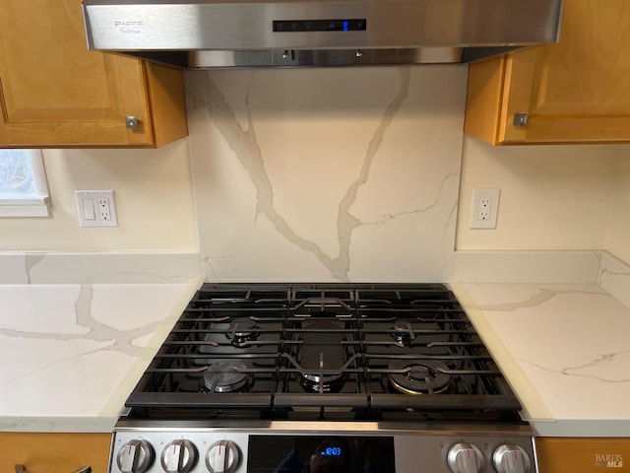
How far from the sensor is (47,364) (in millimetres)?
1070

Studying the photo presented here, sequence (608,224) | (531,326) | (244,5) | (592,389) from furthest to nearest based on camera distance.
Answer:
(608,224), (531,326), (592,389), (244,5)

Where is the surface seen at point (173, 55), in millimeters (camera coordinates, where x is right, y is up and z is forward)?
(-362, 463, 1207)

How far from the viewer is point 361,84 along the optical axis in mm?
1332

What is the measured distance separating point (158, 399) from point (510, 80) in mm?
990

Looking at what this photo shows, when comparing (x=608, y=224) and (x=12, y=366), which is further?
(x=608, y=224)

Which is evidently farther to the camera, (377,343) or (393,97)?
(393,97)

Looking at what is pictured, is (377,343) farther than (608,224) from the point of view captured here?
No

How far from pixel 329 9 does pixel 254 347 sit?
785 mm

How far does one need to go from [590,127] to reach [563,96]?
9cm

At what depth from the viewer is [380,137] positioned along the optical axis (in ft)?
4.51

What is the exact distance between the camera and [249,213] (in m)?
1.45

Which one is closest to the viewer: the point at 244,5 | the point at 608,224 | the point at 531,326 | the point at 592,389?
the point at 244,5

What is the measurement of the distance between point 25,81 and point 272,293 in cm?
82

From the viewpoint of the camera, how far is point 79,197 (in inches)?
57.1

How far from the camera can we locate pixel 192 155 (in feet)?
4.59

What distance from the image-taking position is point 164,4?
83 centimetres

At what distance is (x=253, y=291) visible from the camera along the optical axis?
4.68 ft

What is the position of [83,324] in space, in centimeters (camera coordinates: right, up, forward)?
(-62, -23, 125)

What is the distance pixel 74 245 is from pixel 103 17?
87cm

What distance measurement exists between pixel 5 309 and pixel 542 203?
160cm

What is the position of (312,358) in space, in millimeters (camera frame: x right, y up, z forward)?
(-6, -281, 1088)

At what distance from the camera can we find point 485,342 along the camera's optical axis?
114 cm
